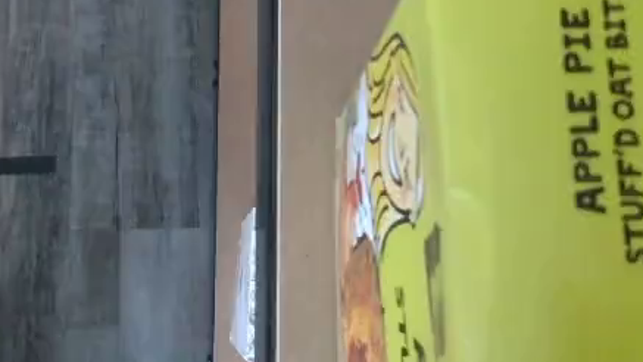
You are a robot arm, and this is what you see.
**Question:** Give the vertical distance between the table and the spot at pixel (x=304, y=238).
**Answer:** 0.0 centimetres

